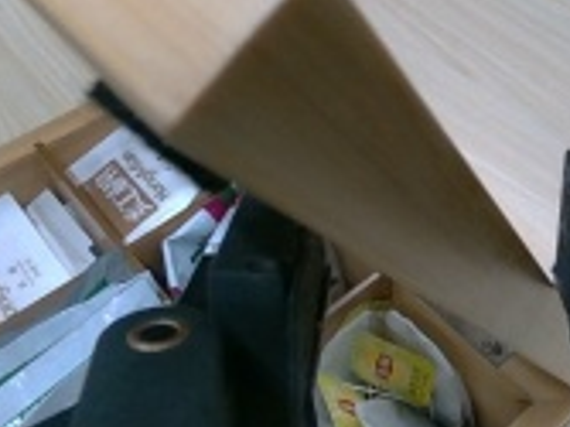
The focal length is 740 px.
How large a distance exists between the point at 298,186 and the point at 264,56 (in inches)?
0.54

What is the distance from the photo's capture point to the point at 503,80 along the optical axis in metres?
0.430

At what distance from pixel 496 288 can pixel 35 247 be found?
250mm

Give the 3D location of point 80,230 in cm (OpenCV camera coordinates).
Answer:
(-8.2, 0.6, 31.8)

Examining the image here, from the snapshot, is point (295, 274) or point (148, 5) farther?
point (295, 274)

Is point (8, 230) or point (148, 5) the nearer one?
point (148, 5)

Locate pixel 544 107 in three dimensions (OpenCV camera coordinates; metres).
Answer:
(0.151, -0.062, 0.415)

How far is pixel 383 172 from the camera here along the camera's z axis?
0.205 feet

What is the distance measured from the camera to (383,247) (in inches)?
2.83

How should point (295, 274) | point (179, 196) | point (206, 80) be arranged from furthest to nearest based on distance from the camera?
point (179, 196) → point (295, 274) → point (206, 80)

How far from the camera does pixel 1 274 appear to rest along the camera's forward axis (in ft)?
1.005

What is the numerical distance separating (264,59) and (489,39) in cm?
44.2

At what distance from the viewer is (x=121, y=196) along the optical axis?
12.19 inches

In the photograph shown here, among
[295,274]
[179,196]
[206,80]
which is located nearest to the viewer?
[206,80]

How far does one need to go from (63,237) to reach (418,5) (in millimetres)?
283

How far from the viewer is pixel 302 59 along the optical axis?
1.88 inches

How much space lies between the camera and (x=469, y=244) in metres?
0.084

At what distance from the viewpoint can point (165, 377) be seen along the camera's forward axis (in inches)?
2.59

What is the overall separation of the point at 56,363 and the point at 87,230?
0.080 metres

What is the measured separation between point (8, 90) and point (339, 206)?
0.428 metres

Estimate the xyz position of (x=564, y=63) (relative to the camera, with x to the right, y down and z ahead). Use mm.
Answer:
(174, -93, 437)

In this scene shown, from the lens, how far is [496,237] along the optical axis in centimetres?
8.7

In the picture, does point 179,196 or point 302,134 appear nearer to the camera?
point 302,134
